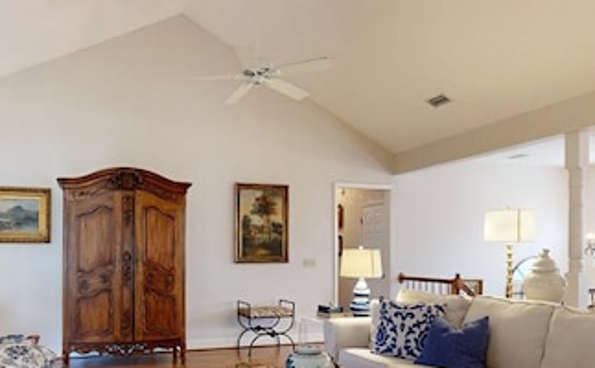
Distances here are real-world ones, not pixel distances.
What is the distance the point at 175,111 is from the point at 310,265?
2.57m

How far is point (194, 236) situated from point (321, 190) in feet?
5.97

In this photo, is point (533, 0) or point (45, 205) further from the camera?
point (45, 205)

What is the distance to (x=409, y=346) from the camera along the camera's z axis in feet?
11.4

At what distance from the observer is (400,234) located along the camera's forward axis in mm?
7252

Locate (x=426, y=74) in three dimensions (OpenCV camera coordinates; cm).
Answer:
(123, -105, 552)

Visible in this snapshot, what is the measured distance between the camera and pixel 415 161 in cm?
696

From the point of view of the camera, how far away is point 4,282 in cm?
476

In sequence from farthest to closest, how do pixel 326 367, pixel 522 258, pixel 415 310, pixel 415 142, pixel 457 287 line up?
pixel 522 258 → pixel 415 142 → pixel 457 287 → pixel 415 310 → pixel 326 367

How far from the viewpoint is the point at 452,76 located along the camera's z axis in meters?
5.41

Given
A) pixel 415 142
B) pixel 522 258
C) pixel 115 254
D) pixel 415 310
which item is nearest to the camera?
pixel 415 310

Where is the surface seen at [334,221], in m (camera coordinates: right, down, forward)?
(0.43, 0.52, 6.63)

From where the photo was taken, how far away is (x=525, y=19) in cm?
445

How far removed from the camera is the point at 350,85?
20.1ft

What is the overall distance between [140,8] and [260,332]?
3862 millimetres

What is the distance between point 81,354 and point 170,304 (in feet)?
3.30

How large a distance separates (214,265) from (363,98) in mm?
2652

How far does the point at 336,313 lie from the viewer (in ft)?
16.9

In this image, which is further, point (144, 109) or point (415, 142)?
point (415, 142)

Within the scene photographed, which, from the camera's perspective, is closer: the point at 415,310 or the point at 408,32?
the point at 415,310

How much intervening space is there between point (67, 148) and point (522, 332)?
15.0 feet

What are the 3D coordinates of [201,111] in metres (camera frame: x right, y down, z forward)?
(-1.18, -0.85, 6.00)

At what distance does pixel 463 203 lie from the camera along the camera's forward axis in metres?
7.85
